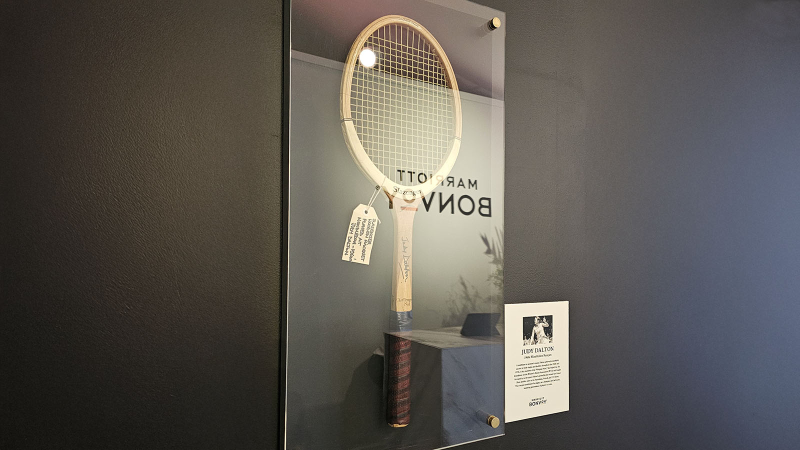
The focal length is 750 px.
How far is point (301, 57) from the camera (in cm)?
117.1
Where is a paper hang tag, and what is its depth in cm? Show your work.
Location: (360, 235)
Edges: (354, 262), (366, 205)
Size in the image = √((366 − 354)² + (262 − 205)²) = 58 px
Real size ≈ 9.5 cm
Distance = focal length × real size / size in the image = 750 × 9.5 / 58 = 122.8 cm
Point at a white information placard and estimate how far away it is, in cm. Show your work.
Location: (537, 359)
Edges: (534, 415), (540, 303)
Size in the image = √((540 − 534)² + (415 − 303)²) = 112 px
Real size ≈ 21.4 cm
Distance = focal length × real size / size in the image = 750 × 21.4 / 112 = 143.3 cm
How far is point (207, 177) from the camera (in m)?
1.108
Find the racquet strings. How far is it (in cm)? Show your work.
Location: (402, 105)
Edges: (394, 23), (412, 183)
Size in the image = √((412 − 394)² + (183 − 23)²) = 161 px
Real size ≈ 27.4 cm
Distance = focal length × real size / size in the image = 750 × 27.4 / 161 = 127.6 cm
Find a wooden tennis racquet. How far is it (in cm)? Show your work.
Location: (402, 150)
Edges: (398, 15), (402, 425)
Size in the image = √((402 − 398)² + (425 − 15)²) = 410 px
Real size ≈ 69.0 cm
Distance = focal length × real size / size in the image = 750 × 69.0 / 410 = 126.2 cm
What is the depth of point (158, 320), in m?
1.067
